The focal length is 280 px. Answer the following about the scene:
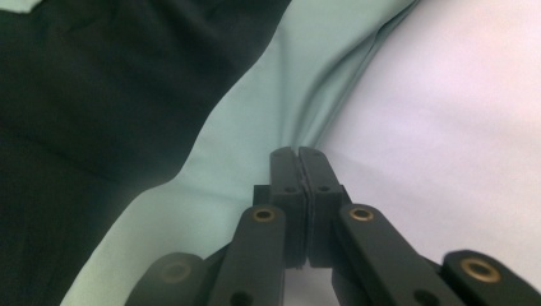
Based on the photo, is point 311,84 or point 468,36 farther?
point 468,36

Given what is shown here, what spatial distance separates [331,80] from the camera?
5.42 inches

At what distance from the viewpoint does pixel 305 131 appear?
0.123 m

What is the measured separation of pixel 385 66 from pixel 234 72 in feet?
0.277

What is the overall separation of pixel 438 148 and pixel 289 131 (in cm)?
6.8

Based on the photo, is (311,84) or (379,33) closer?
(311,84)

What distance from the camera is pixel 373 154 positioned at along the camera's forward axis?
0.126 meters

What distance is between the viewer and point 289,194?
75mm

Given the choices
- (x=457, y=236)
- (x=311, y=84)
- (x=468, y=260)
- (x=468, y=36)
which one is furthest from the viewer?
(x=468, y=36)

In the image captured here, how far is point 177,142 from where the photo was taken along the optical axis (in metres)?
0.144

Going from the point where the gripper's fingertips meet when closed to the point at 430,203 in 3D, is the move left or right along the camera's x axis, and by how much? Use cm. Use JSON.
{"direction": "right", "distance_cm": 5.7}

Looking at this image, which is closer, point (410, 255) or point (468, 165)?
point (410, 255)

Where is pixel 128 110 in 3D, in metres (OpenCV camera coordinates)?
(-0.079, -0.024, 0.155)

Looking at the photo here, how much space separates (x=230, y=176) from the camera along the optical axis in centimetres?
11.9

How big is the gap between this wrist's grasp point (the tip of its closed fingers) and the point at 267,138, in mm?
21

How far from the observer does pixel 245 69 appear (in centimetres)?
16.1

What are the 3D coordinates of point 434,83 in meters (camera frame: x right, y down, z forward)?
(0.084, -0.035, 0.141)

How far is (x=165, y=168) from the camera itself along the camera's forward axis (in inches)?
5.31

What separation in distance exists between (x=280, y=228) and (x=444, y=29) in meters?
0.162

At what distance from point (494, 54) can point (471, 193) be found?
8.4 cm

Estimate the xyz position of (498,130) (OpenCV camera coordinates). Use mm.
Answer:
(104, -10, 125)

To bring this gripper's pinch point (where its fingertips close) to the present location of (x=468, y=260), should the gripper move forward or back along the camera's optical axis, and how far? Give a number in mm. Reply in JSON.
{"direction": "back", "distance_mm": 58}

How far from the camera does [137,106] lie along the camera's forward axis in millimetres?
156

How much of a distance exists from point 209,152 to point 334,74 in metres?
0.073

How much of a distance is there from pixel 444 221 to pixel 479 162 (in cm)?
3.3

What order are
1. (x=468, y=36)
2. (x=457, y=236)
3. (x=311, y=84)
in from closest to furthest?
1. (x=457, y=236)
2. (x=311, y=84)
3. (x=468, y=36)

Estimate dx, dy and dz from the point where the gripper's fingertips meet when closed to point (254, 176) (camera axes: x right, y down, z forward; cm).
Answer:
(-1.5, 0.3, 0.3)
